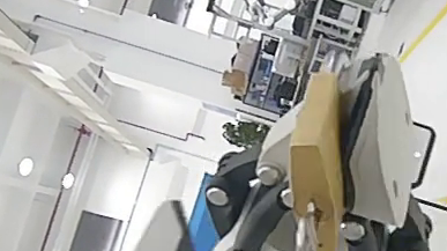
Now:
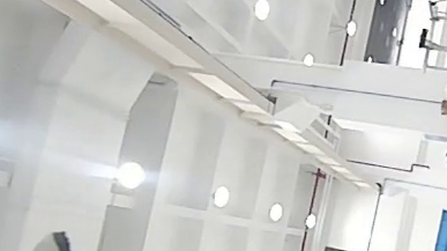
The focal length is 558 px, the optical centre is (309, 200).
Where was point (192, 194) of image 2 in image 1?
out of view
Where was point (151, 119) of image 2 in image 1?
out of view
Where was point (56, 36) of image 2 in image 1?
out of view
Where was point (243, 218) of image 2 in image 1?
out of view
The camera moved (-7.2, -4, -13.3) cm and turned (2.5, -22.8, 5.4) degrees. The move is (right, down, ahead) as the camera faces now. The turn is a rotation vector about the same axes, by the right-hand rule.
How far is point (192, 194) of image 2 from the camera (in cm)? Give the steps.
Same point in image 1: out of view, so can't triangulate
Depth ~ 462.7 cm
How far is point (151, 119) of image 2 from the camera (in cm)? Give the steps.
Same point in image 1: out of view, so can't triangulate
Depth ~ 409.2 cm
